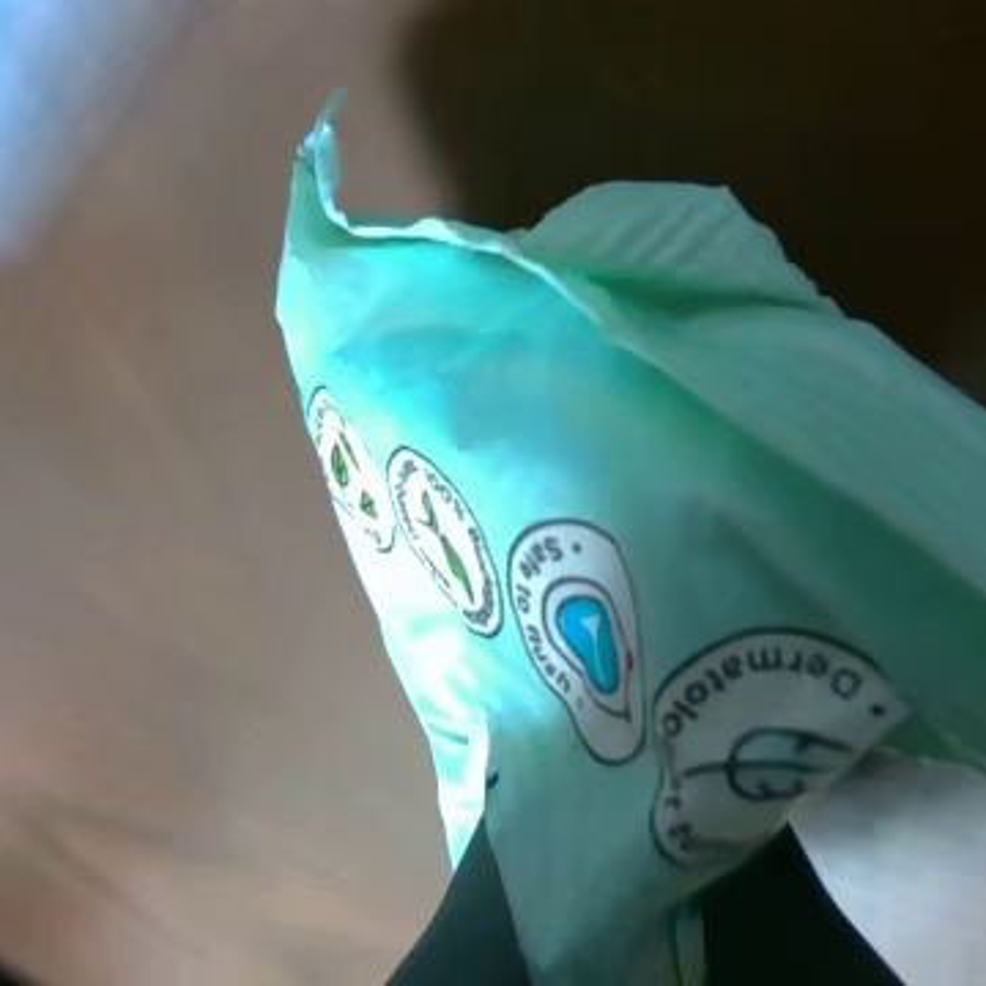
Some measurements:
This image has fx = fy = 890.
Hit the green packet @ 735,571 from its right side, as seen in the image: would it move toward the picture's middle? yes
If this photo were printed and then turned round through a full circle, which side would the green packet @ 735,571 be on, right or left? right
